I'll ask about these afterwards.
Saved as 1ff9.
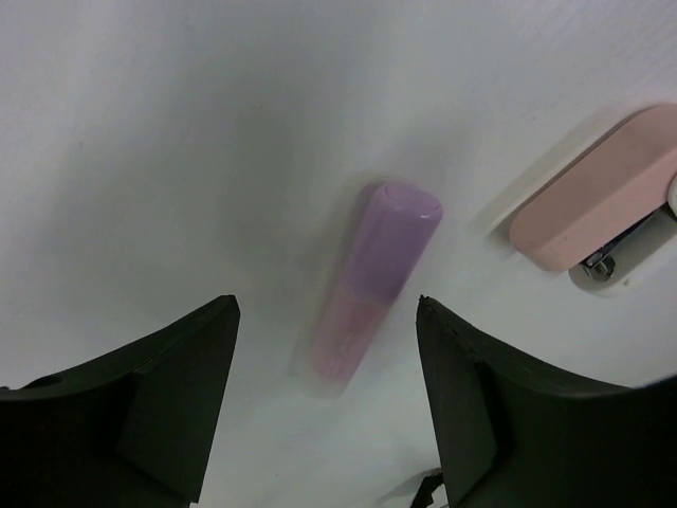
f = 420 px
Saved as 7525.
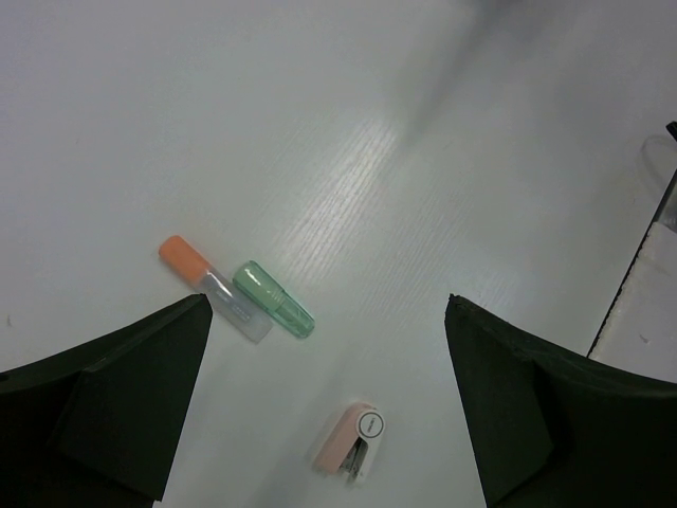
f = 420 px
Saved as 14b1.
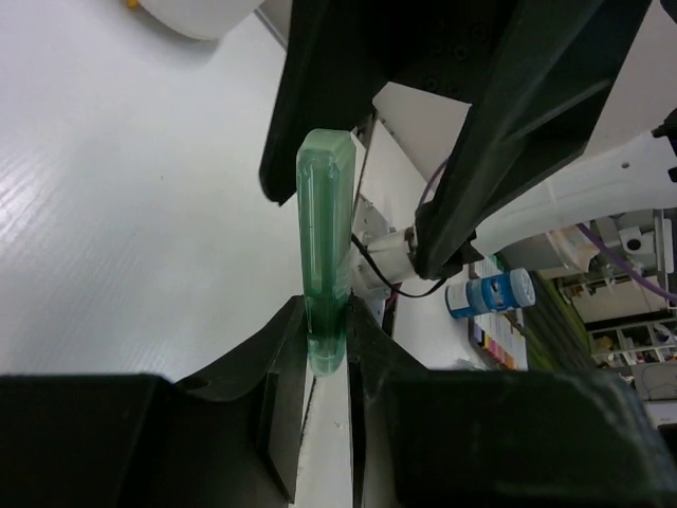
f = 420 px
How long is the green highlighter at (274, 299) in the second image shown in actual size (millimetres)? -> 85
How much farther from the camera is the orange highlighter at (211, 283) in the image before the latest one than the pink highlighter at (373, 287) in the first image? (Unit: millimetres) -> 215
